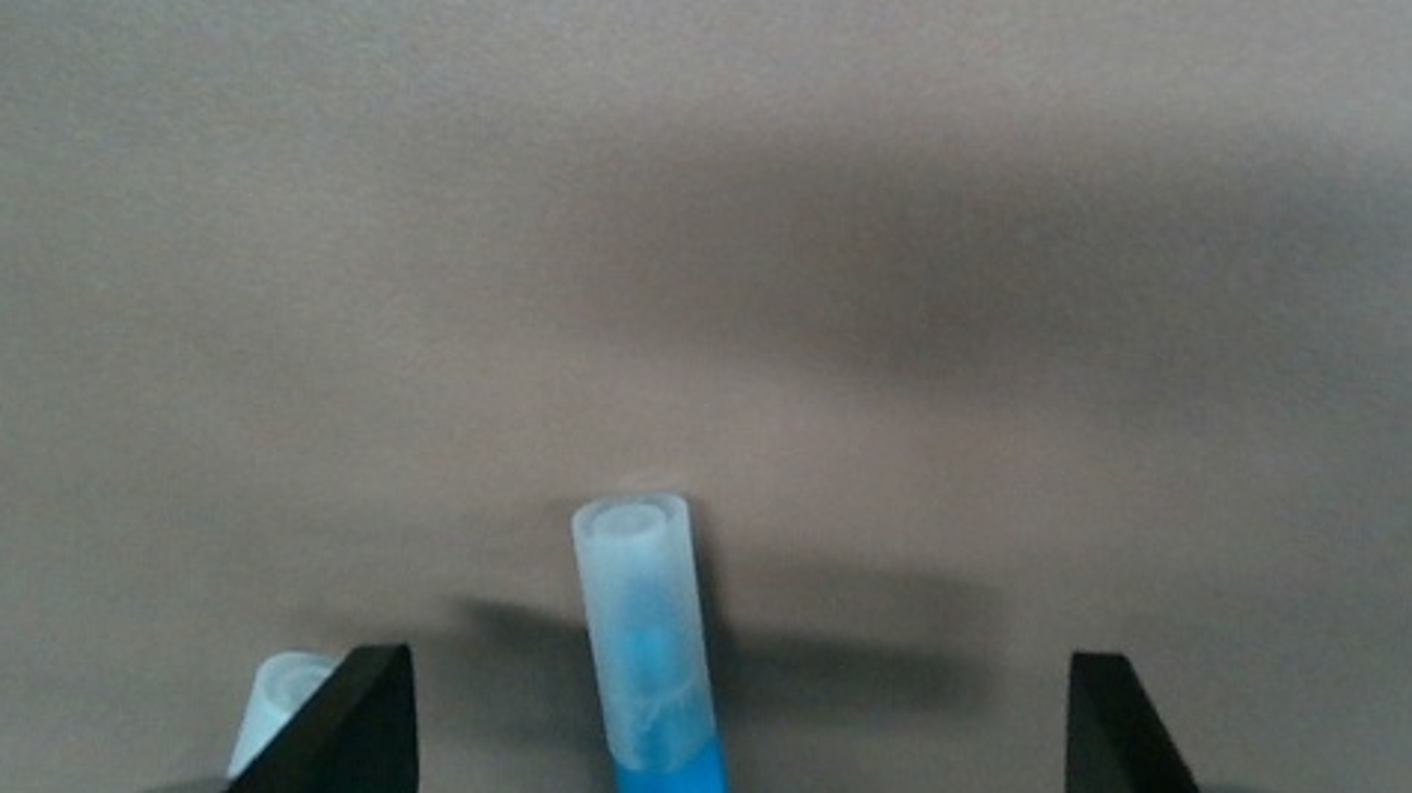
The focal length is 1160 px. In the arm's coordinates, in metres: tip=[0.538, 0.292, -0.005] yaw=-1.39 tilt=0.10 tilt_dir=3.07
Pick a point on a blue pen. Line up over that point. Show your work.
Blue pen: at (661, 738)
Going straight down, the gripper lands at: (755, 677)
Offset right in the picture ≈ -0.012 m
Offset up in the picture ≈ -0.004 m
Picture right, in the arm's axes = (cos(yaw), sin(yaw)) = (cos(-1.39), sin(-1.39)) = (0.180, -0.984)
Picture up, in the arm's axes = (-sin(yaw), cos(yaw)) = (0.984, 0.180)
Move = offset right × picture right + offset up × picture up = -0.012 × (0.180, -0.984) + (-0.004) × (0.984, 0.180) = (-0.006, 0.011) m
Target = tip + move = (0.538, 0.292) + (-0.006, 0.011) = (0.532, 0.303) m
Distance to move = √((-0.006)² + 0.011²) = 0.013 m
Lined up before the move (within 0.02 m)? 0.013 < 0.02, so yes
